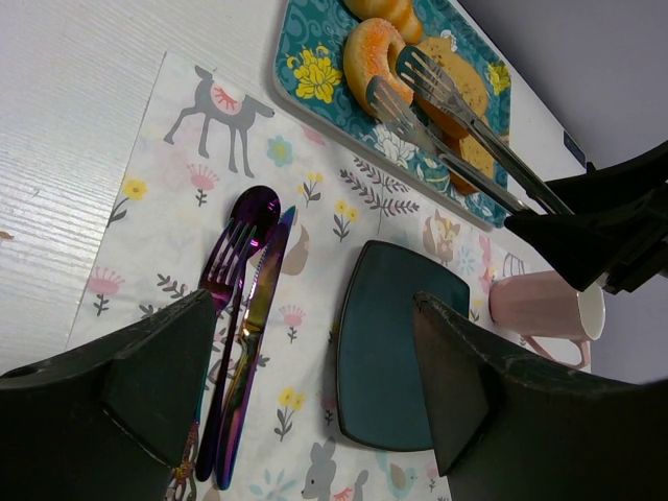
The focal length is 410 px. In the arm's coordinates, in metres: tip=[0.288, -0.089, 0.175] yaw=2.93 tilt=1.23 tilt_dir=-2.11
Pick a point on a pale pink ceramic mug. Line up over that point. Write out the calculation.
Pale pink ceramic mug: at (532, 305)
Where the gripper would land: (157, 319)
Gap right in the image ≈ 0.400 m
Gap up in the image ≈ 0.030 m
Image right, in the arm's axes = (cos(yaw), sin(yaw)) = (cos(2.93), sin(2.93)) = (-0.978, 0.210)
Image up, in the arm's axes = (-sin(yaw), cos(yaw)) = (-0.210, -0.978)
Move = gap right * image right + gap up * image up = 0.400 * (-0.978, 0.210) + 0.030 * (-0.210, -0.978) = (-0.397, 0.055) m
Goal = tip + move = (0.288, -0.089) + (-0.397, 0.055) = (-0.109, -0.034) m
Distance to move = sqrt((-0.397)^2 + 0.055^2) = 0.401 m
Lined up to begin with (within 0.02 m)? 0.401 >= 0.02, so no
